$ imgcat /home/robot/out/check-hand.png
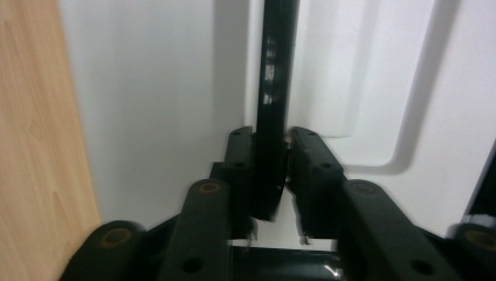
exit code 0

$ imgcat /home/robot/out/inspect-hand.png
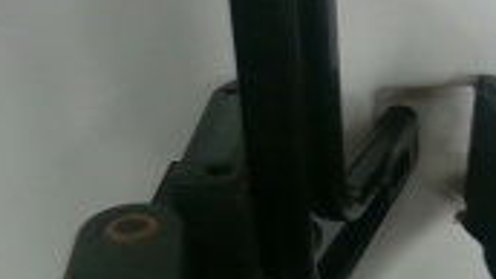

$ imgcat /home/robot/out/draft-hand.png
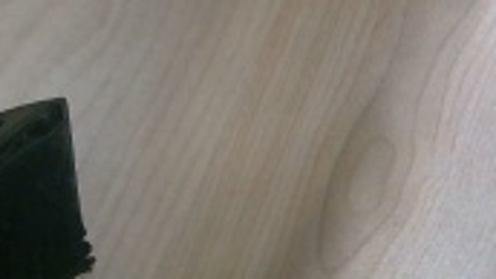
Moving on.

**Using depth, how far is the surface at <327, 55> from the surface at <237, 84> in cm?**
2.9 cm

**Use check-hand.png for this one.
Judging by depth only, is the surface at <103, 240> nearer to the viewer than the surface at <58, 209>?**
yes

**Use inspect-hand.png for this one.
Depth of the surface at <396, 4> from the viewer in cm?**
10.2 cm

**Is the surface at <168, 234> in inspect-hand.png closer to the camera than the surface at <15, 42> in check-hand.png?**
yes

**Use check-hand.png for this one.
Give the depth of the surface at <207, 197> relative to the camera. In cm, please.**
7.1 cm

